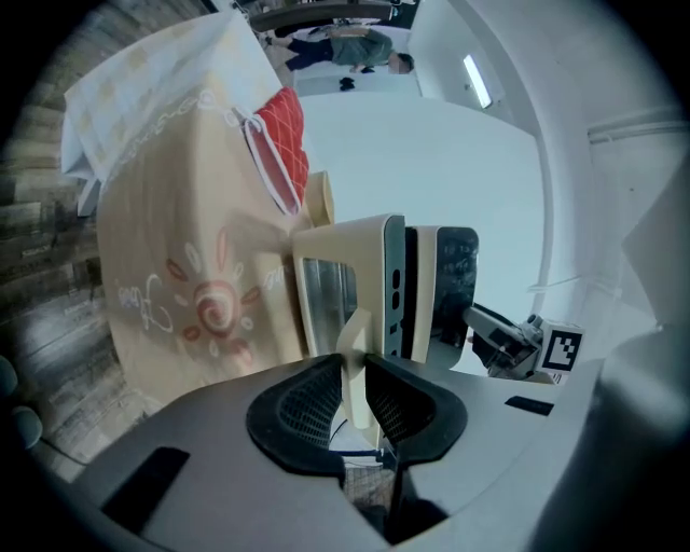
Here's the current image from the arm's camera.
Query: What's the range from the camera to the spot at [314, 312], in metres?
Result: 0.215
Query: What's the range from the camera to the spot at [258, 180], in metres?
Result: 0.148
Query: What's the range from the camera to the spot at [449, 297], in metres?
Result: 0.215
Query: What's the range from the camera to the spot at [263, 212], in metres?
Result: 0.164
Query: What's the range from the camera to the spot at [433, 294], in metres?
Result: 0.212
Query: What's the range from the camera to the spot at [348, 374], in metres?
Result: 0.100
